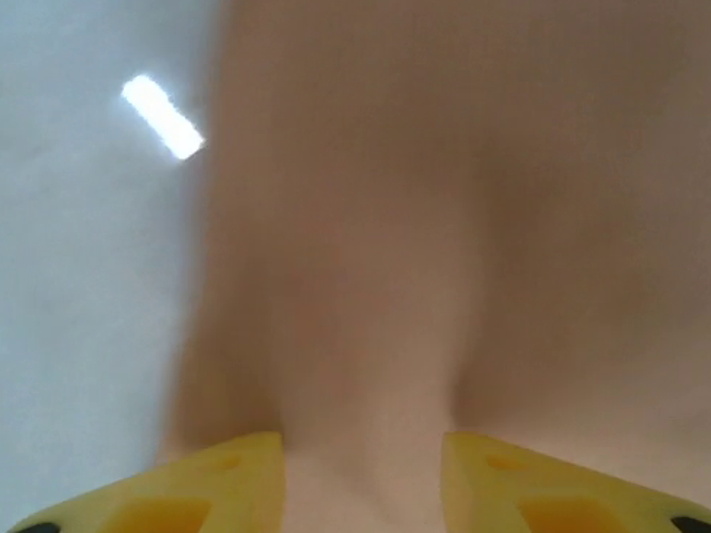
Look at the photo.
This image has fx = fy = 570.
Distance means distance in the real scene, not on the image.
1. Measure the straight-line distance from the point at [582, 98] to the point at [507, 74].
1.0 centimeters
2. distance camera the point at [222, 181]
8.5 centimeters
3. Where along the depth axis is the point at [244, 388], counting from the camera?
10.5 centimeters
